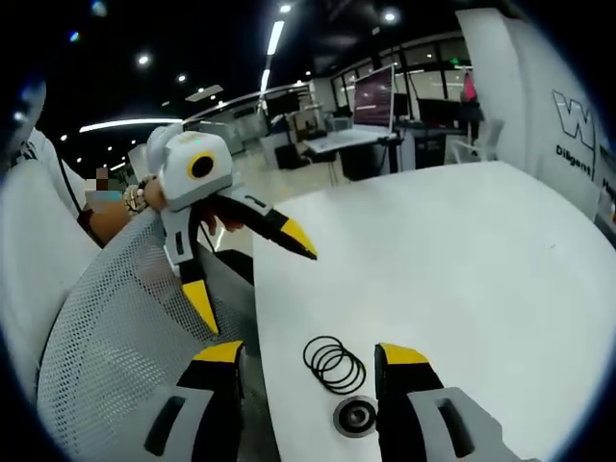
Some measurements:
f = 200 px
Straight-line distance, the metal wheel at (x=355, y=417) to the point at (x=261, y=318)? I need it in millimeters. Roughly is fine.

171 mm

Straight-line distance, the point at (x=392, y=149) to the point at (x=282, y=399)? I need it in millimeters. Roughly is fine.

794 mm

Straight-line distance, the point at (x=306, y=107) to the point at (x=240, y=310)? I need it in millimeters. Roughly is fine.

4052 mm

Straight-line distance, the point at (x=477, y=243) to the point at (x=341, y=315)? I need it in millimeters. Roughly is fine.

271 mm

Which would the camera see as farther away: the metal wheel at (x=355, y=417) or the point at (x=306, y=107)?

The point at (x=306, y=107)

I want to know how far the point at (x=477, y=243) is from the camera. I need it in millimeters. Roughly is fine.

267 mm

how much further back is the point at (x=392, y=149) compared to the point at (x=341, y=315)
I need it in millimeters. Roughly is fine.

431 mm

